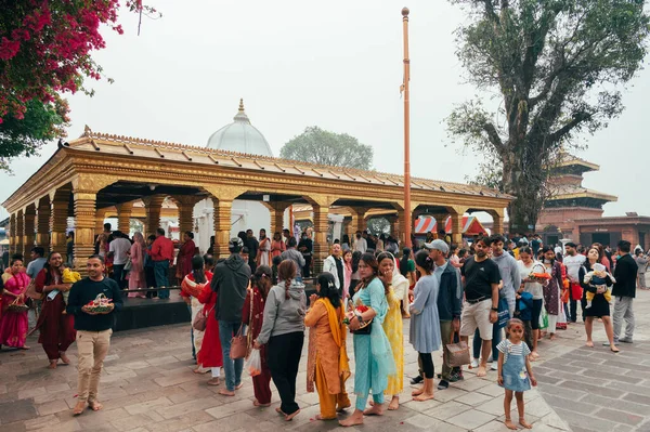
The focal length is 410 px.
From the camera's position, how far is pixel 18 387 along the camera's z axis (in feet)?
17.0

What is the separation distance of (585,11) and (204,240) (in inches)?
756

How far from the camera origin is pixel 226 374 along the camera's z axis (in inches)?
189

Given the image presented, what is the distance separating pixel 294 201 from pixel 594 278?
10737 millimetres

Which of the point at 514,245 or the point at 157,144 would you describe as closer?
the point at 157,144

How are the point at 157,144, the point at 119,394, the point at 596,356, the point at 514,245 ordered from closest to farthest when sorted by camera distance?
the point at 119,394 → the point at 596,356 → the point at 157,144 → the point at 514,245

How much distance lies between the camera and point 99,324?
14.5 feet

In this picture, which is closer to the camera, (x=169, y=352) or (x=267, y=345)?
(x=267, y=345)

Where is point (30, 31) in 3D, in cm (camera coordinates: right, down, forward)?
(-342, -214, 479)

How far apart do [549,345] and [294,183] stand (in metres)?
7.34

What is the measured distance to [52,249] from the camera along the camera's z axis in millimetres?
11570

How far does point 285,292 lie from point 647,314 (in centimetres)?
1041

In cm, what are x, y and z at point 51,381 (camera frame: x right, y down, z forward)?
(-356, 216, 536)

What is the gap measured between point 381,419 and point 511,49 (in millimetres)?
19145

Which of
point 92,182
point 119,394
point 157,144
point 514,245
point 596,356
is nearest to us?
point 119,394

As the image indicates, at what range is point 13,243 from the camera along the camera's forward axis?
18172 mm

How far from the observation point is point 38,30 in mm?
4504

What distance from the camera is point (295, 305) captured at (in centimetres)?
418

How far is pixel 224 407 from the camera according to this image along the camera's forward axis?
4.45 meters

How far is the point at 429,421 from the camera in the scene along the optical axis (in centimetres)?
405

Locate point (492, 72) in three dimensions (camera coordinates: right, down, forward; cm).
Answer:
(825, -710, 2030)

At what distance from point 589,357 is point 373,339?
4295 mm

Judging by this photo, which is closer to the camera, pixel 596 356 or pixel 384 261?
pixel 384 261
